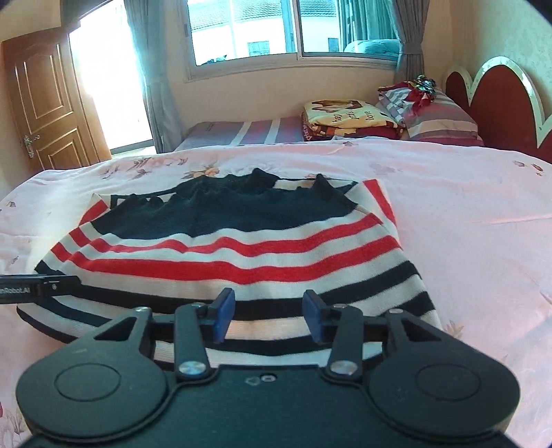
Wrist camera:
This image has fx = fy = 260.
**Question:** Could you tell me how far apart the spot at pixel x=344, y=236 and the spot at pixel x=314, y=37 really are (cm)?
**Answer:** ~285.5 cm

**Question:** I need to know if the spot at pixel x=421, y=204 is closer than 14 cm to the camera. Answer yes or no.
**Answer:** No

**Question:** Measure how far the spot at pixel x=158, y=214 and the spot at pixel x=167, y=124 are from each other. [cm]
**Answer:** ~175.5 cm

